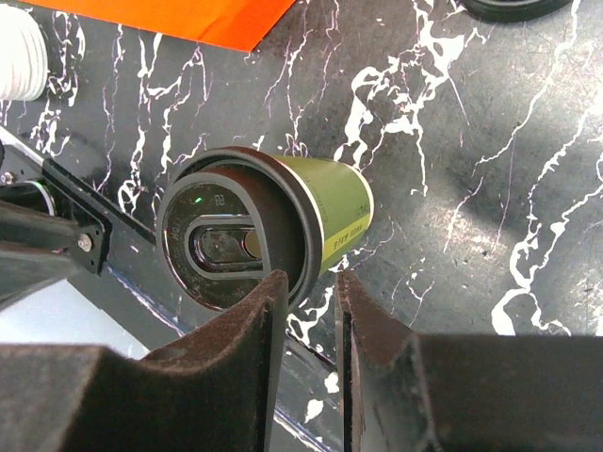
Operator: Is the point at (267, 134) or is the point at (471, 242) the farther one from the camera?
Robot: the point at (267, 134)
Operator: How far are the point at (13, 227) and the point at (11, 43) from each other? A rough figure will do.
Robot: roughly 0.28 metres
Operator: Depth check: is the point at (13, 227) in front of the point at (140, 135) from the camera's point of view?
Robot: yes
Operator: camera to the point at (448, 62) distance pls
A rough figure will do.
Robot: roughly 0.24 metres
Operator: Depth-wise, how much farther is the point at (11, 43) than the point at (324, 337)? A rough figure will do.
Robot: roughly 0.08 metres
